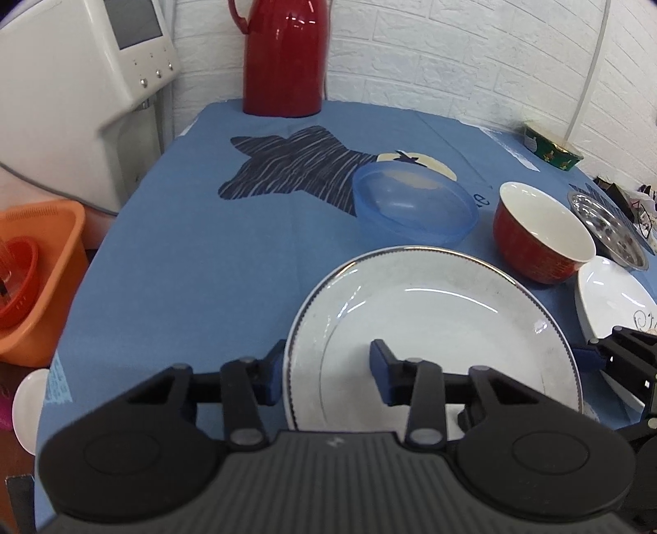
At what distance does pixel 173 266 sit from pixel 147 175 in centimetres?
16.3

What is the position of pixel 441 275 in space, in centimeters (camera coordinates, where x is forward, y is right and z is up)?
(19.8, 6.8, -0.2)

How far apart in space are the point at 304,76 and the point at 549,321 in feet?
1.515

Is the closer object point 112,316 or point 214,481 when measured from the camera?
point 214,481

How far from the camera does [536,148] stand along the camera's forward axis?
53.8 centimetres

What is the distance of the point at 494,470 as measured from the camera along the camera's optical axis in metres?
0.044

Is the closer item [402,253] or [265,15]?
[402,253]

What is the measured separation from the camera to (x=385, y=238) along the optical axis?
219 mm

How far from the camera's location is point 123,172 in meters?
0.399

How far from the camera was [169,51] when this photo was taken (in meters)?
0.364

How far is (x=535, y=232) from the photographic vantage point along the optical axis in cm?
26.9

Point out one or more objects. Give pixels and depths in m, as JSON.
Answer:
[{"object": "big plate", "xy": [431, 341], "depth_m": 0.179}, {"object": "blue cloth", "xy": [184, 254], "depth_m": 0.211}]

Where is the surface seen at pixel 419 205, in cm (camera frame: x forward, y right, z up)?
(27.5, 7.4, 6.3)

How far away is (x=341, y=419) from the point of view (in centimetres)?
13.4

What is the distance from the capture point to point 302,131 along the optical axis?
397mm

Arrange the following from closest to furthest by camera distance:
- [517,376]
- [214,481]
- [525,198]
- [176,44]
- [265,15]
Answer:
[214,481] → [517,376] → [525,198] → [265,15] → [176,44]

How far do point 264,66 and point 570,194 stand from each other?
0.474m

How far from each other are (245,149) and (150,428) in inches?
13.79
